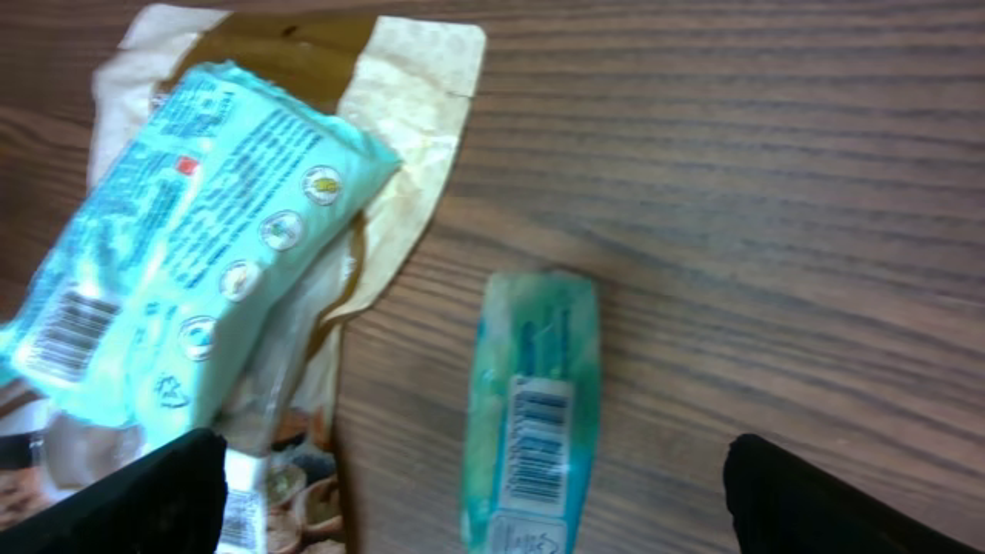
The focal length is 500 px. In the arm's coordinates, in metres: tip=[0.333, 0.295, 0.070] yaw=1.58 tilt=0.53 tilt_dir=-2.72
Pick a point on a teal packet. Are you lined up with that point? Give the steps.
Teal packet: at (534, 397)
Spot straight below the gripper: (515, 420)
Offset right in the picture ~ 0.005 m
Offset up in the picture ~ 0.006 m
Picture right, in the arm's axes = (cos(yaw), sin(yaw)) = (cos(1.58), sin(1.58)) = (-0.009, 1.000)
Picture up, in the arm's axes = (-sin(yaw), cos(yaw)) = (-1.000, -0.009)
Move = offset right * picture right + offset up * picture up = 0.005 * (-0.009, 1.000) + 0.006 * (-1.000, -0.009) = (-0.006, 0.005) m
Goal = tip + move = (0.333, 0.295) + (-0.006, 0.005) = (0.327, 0.300) m
Length of the move = sqrt((-0.006)**2 + 0.005**2) = 0.008 m
Lined up (within 0.02 m)? 0.008 < 0.02, so yes
